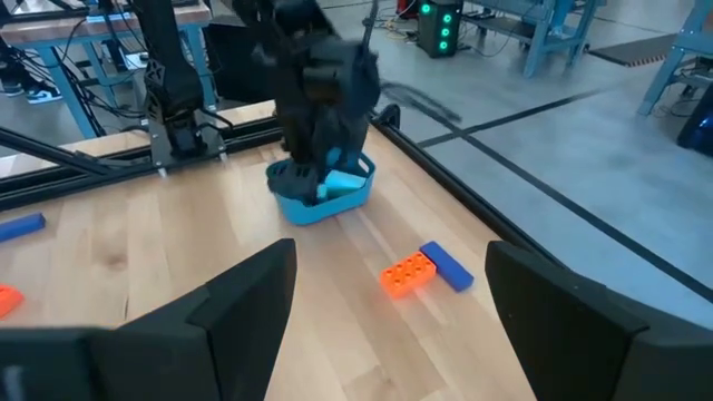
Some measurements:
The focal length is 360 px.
Tell me the distance from the viewpoint to pixel (617, 168). I need it in m. Just the number. 2.02
Along the viewing direction, how far away is pixel (312, 329), in m? Just the number. 0.40
Pixel (449, 105) or pixel (529, 336), which one's closer? pixel (529, 336)
what is distance of pixel (469, 381) to the camera
I need it in m. Just the number. 0.36
